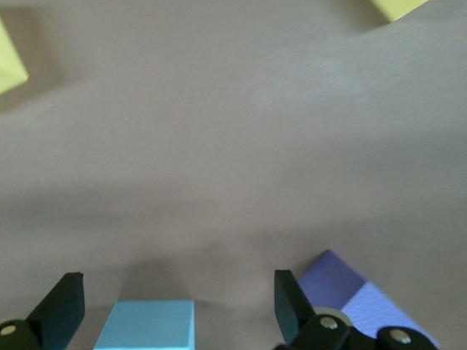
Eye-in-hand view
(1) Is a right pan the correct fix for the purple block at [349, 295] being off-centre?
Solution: yes
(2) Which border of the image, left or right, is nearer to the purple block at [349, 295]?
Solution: right
